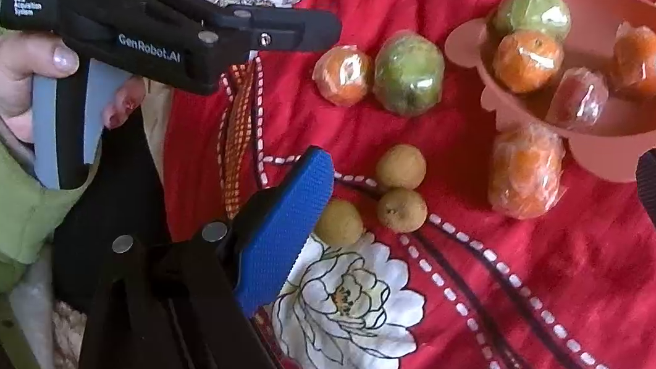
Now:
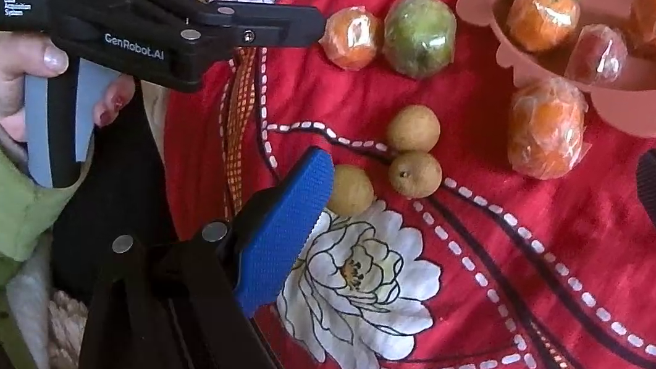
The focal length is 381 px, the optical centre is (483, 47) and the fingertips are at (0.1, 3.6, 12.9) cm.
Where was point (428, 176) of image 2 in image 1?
[414, 212]
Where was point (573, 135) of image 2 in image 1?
[549, 179]
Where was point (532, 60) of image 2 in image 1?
[515, 103]
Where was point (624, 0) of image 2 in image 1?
[608, 42]
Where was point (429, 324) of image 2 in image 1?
[413, 349]
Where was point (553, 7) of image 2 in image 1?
[536, 52]
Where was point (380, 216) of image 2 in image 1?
[369, 247]
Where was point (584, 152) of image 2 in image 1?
[560, 195]
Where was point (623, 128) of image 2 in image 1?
[598, 173]
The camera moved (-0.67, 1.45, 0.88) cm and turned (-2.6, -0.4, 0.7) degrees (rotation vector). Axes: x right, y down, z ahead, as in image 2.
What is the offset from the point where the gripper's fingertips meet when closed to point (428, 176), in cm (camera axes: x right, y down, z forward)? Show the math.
In image 1: (414, 212)
Lens distortion: too large to triangulate
Estimated depth ≈ 16.4 cm
Right of the camera ≈ -2.5 cm
Down from the camera ≈ 5.9 cm
From the fingertips = (right, down, depth) − fingertips = (-2.5, 5.9, 16.4) − (0.1, 3.6, 12.9) = (-2.6, 2.3, 3.5) cm
Is that point where the fingertips would close? no
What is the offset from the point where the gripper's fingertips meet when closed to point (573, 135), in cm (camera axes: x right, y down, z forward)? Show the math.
In image 1: (549, 179)
Lens distortion: too large to triangulate
Estimated depth ≈ 15.4 cm
Right of the camera ≈ 3.8 cm
Down from the camera ≈ 3.7 cm
From the fingertips = (right, down, depth) − fingertips = (3.8, 3.7, 15.4) − (0.1, 3.6, 12.9) = (3.7, 0.1, 2.5) cm
Is that point where the fingertips would close? no
